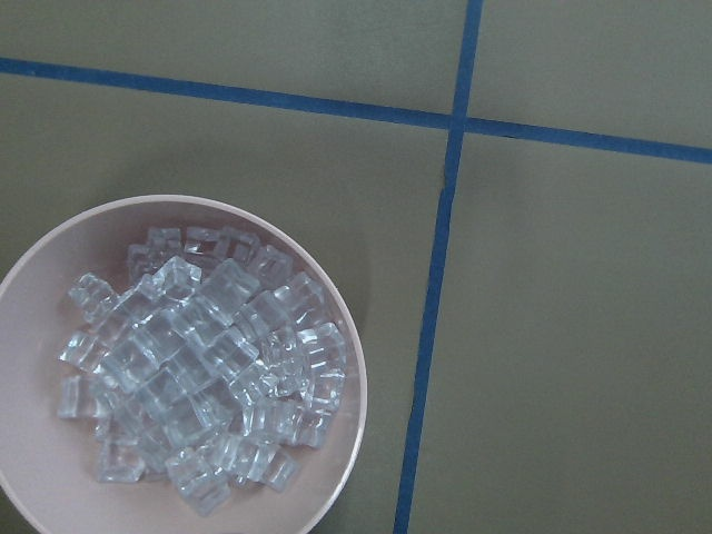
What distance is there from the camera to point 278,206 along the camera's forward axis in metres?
0.35

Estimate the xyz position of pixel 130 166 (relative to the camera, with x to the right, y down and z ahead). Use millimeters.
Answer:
(-155, -68, 352)

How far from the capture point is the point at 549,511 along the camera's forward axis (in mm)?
365

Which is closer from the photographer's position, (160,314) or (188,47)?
(160,314)

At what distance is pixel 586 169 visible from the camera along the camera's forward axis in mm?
352

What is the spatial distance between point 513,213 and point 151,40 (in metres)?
0.27

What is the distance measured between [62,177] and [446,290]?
27.5 cm

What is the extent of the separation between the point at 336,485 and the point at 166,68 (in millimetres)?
287

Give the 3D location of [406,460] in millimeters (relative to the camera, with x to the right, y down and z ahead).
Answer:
(35, 137, 363)

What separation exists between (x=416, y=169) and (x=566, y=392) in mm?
188

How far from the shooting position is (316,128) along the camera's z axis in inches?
13.81

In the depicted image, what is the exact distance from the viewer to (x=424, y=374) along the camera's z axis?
36.0 cm

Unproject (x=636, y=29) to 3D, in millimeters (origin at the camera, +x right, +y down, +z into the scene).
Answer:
(189, -160, 347)

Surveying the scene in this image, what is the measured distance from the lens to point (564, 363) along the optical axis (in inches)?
14.16

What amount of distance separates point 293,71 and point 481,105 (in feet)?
0.42

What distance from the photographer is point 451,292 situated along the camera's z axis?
35.7cm

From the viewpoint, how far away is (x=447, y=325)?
35.8 cm

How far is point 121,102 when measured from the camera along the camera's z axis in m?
0.35

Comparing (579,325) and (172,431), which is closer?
(172,431)

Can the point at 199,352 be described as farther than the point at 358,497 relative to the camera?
No

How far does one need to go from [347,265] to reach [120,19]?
8.92 inches
